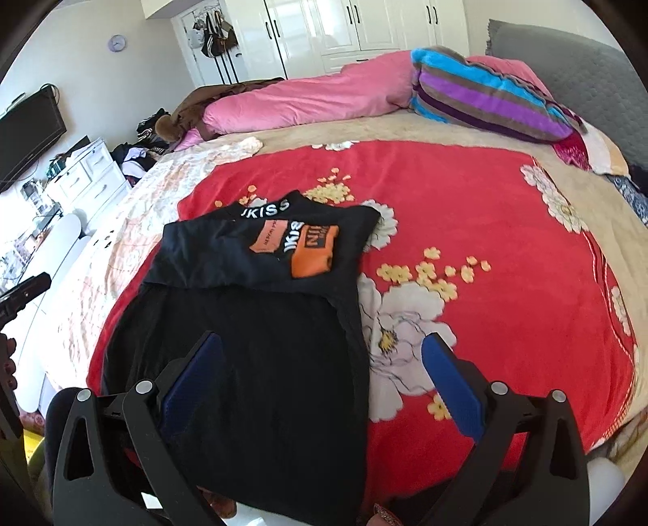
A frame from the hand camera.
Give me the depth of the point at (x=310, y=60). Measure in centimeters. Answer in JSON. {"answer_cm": 185.4}
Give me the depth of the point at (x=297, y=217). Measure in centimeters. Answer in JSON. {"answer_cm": 38.3}
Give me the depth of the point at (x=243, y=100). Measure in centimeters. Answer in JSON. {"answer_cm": 83.2}
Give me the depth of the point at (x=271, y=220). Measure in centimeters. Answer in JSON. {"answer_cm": 39.2}
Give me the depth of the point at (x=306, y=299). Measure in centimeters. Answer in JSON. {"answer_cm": 28.5}
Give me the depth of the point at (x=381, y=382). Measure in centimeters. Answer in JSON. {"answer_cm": 20.4}
